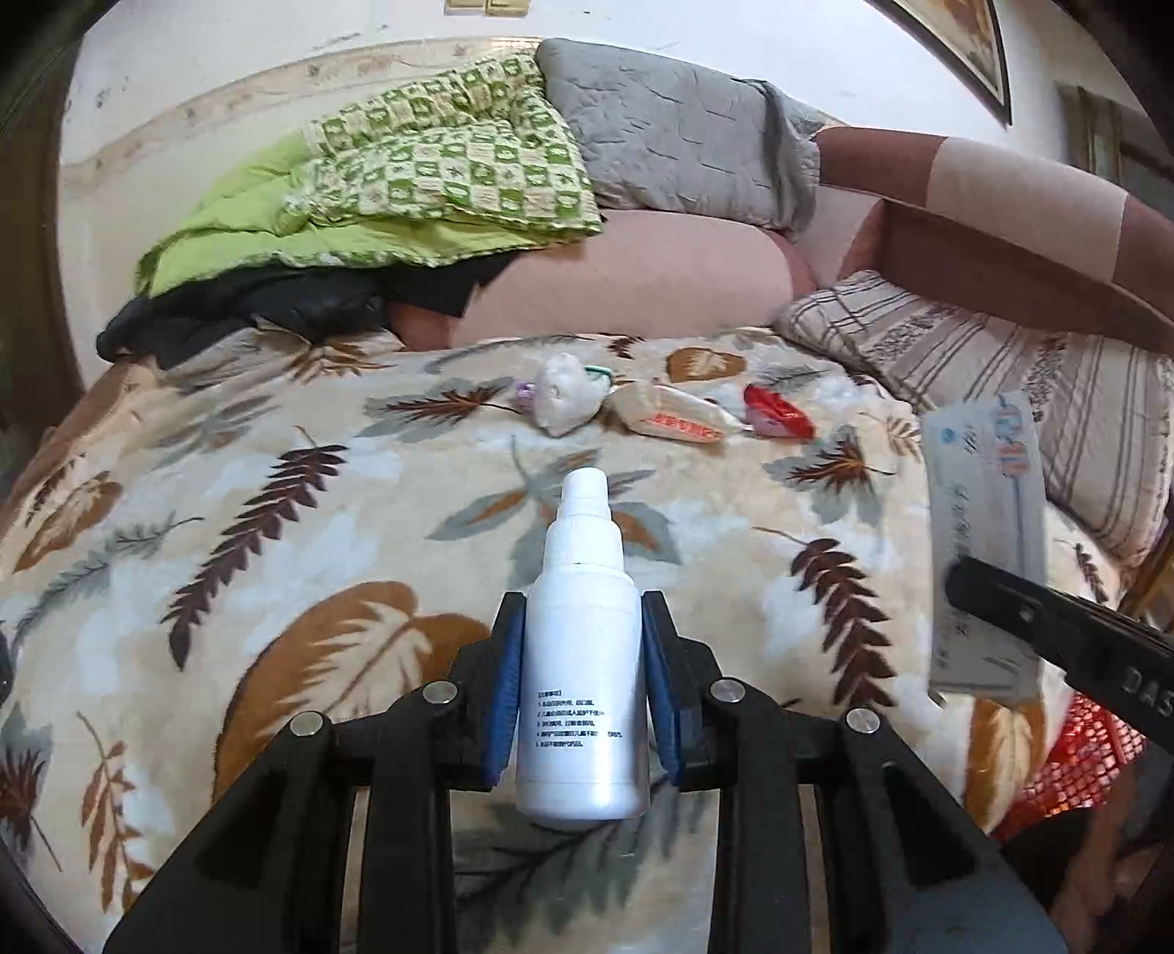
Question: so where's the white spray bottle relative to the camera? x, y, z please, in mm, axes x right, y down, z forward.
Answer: (0, 37, 92)

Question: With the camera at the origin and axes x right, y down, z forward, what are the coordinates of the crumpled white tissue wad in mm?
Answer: (-17, -68, 347)

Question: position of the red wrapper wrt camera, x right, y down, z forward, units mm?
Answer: (180, -64, 387)

